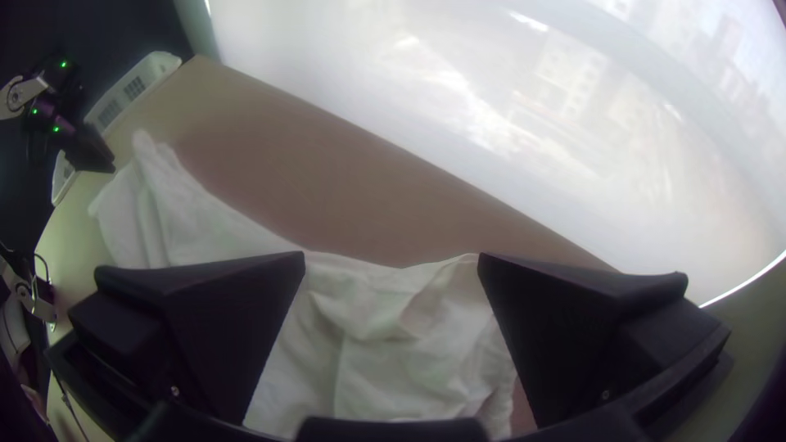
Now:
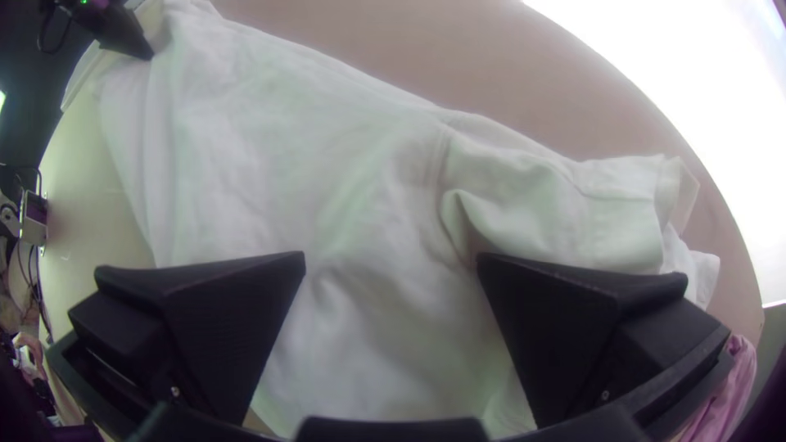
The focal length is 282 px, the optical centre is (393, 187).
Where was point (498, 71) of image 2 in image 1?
[352, 214]
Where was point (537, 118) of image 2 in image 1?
[374, 243]
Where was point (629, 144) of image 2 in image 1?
[453, 244]
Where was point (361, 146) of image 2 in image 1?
hidden
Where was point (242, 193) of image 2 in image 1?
hidden
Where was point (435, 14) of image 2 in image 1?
[317, 171]
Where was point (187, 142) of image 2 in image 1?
hidden
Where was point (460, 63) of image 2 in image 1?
[328, 212]
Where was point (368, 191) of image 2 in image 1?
hidden
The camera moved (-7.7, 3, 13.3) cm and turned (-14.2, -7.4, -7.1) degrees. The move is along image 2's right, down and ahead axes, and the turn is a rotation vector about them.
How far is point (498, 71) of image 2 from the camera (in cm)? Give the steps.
Match in image 1: (352, 214)
Lens distortion: too large to triangulate
Depth ≈ 17.4 cm
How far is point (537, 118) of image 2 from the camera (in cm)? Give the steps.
Match in image 1: (374, 243)
Lens distortion: too large to triangulate
Depth ≈ 16.0 cm
